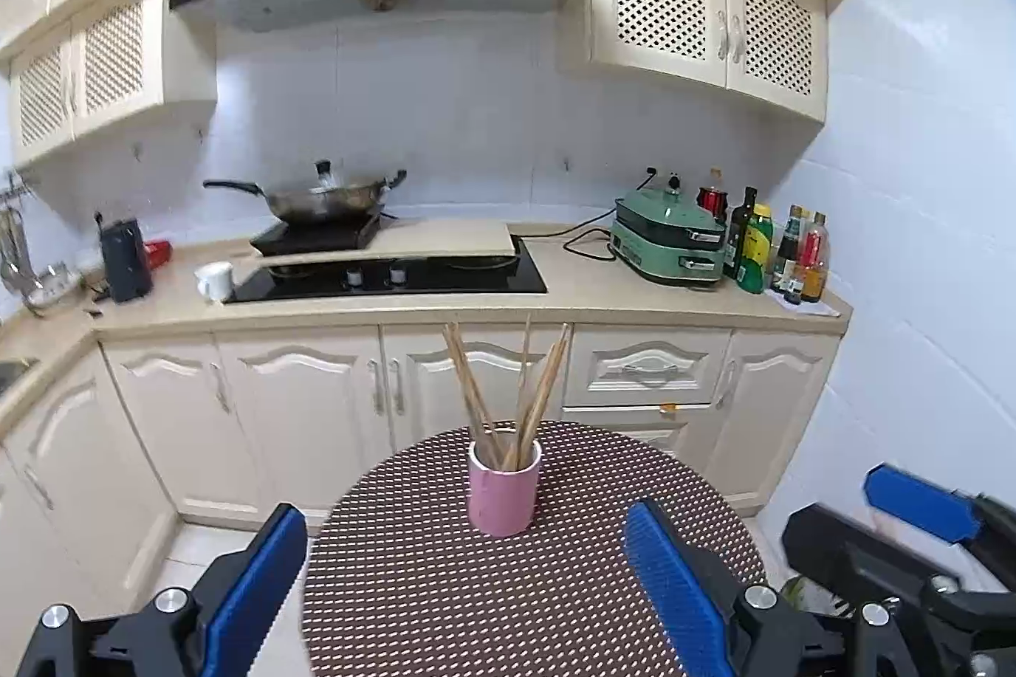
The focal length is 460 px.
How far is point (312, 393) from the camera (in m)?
1.007
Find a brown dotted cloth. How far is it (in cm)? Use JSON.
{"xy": [514, 675], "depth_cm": 37.2}
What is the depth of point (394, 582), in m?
0.470
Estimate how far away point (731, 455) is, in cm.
114.4
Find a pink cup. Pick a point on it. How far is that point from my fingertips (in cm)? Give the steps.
Where the fingertips would meet: at (464, 503), depth ≈ 13.1 cm
Pink cup: at (501, 502), depth ≈ 49.5 cm
Forward = object depth - fingertip depth = 49.5 - 13.1 = 36.4 cm
Right of the fingertips ≈ 4.1 cm
Down from the fingertips ≈ 9.7 cm
Distance = √(forward² + right² + down²) = √(36.4² + 4.1² + 9.7²) = 37.9 cm
